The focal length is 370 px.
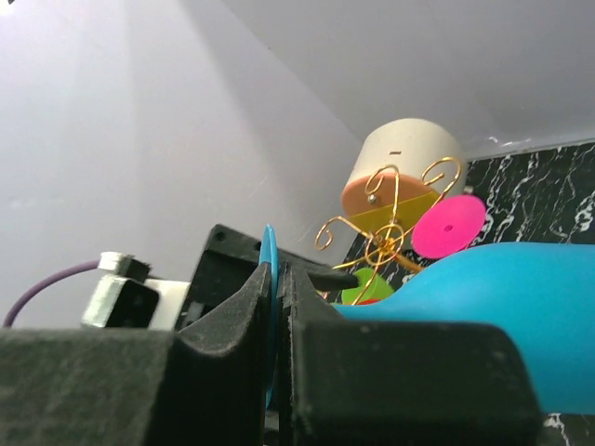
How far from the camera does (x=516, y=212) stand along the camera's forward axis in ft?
2.338

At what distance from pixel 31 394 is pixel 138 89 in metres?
0.906

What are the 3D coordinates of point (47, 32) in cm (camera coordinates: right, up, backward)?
(-50.1, 38.9, -72.4)

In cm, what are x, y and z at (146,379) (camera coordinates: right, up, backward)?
(-1.3, -1.3, -3.1)

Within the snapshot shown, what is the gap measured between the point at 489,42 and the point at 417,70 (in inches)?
6.33

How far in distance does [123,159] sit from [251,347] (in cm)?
83.3

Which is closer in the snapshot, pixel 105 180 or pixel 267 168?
pixel 105 180

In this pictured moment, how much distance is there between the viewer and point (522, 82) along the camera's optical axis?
0.693 metres

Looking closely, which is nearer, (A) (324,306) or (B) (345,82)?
(A) (324,306)

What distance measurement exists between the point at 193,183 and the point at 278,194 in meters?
0.226

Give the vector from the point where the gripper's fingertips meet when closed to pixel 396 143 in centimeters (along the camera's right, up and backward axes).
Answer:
(20.2, 18.0, -57.2)

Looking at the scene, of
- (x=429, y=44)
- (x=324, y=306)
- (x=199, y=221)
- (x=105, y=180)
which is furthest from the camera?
(x=199, y=221)

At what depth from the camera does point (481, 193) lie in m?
0.811

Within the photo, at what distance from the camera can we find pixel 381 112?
3.186 feet

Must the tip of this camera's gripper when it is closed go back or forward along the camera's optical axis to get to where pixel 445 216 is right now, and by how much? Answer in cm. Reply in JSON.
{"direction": "forward", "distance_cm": 20.8}

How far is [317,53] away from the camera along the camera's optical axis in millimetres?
901

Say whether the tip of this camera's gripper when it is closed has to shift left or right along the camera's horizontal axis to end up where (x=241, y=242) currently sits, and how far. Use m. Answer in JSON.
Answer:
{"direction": "left", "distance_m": 0.036}

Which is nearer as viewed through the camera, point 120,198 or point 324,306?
point 324,306

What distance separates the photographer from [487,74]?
0.719 m

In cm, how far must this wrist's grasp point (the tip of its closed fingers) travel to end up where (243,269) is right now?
14.2

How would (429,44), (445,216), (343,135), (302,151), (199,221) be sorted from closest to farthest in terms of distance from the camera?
(445,216) < (429,44) < (199,221) < (302,151) < (343,135)

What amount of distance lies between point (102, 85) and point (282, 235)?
542 millimetres

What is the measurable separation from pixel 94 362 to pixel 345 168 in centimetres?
108.7

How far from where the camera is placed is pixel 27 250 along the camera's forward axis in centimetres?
71.8

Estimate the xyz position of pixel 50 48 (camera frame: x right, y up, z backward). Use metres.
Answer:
(-0.498, 0.357, -0.727)

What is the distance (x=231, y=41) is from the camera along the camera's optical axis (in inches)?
35.81

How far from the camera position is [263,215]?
0.964 meters
